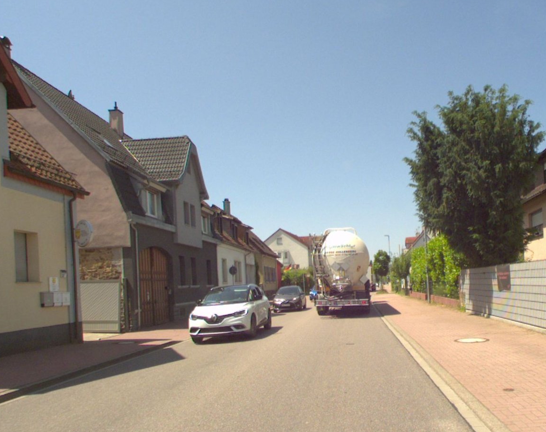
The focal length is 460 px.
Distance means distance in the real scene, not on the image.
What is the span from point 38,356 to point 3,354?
2.52 ft

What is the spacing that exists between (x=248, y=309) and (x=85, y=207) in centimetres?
922

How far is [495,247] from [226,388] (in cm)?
1089

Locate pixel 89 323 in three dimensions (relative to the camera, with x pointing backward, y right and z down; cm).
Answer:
(-1870, -688, 419)

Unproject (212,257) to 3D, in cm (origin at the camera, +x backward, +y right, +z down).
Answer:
(-2975, -353, 264)

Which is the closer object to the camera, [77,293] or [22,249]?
[22,249]

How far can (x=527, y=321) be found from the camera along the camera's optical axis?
1105 centimetres

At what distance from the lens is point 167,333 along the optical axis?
17252mm

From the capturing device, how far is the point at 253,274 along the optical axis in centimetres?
4241

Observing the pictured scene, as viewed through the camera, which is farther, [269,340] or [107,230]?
[107,230]

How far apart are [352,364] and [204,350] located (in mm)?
4785

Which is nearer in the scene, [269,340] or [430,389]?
[430,389]

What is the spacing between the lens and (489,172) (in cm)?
1337

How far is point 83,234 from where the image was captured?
14.8 m

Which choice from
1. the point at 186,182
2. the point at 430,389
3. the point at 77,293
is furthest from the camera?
the point at 186,182

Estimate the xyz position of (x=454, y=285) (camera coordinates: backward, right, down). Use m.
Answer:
(-20.22, 8.53, 3.14)

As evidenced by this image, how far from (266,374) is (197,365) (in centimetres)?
221

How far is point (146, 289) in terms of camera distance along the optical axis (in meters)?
20.8

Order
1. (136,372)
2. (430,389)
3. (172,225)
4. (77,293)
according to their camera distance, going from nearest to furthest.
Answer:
(430,389) → (136,372) → (77,293) → (172,225)

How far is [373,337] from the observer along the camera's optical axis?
11949mm

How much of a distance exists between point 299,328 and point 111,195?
929 centimetres

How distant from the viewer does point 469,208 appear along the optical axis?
1448 cm

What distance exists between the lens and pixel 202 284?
89.4ft
